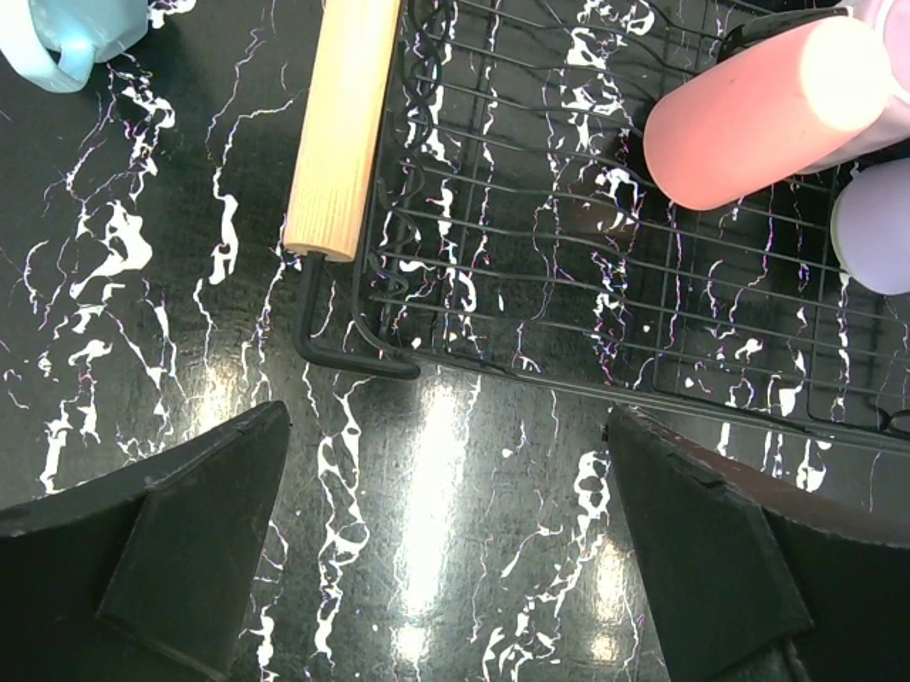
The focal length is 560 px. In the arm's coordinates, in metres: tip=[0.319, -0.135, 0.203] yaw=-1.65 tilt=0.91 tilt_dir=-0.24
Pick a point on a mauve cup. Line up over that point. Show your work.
Mauve cup: pixel (870, 219)
Going straight down, the gripper lands at: (388, 385)
Gap right in the picture ≈ 0.294 m
Gap up in the picture ≈ 0.108 m
Picture right, in the arm's axes = (cos(yaw), sin(yaw)) = (cos(-1.65), sin(-1.65)) = (-0.079, -0.997)
Picture up, in the arm's axes = (-sin(yaw), cos(yaw)) = (0.997, -0.079)
Move = gap right * picture right + gap up * picture up = 0.294 * (-0.079, -0.997) + 0.108 * (0.997, -0.079) = (0.084, -0.302) m
New position = tip + move = (0.319, -0.135) + (0.084, -0.302) = (0.403, -0.437) m
Length of the move = sqrt(0.084^2 + (-0.302)^2) = 0.313 m
Lined up before the move (within 0.02 m)? 0.313 >= 0.02, so no
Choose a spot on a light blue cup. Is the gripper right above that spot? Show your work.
Light blue cup: pixel (90, 31)
Going straight down, the gripper lands at: (388, 385)
Gap right in the picture ≈ -0.152 m
Gap up in the picture ≈ 0.173 m
Picture right, in the arm's axes = (cos(yaw), sin(yaw)) = (cos(-1.65), sin(-1.65)) = (-0.079, -0.997)
Picture up, in the arm's axes = (-sin(yaw), cos(yaw)) = (0.997, -0.079)
Move = gap right * picture right + gap up * picture up = -0.152 * (-0.079, -0.997) + 0.173 * (0.997, -0.079) = (0.184, 0.138) m
New position = tip + move = (0.319, -0.135) + (0.184, 0.138) = (0.503, 0.003) m
Length of the move = sqrt(0.184^2 + 0.138^2) = 0.230 m
Lined up (within 0.02 m)? 0.230 >= 0.02, so no
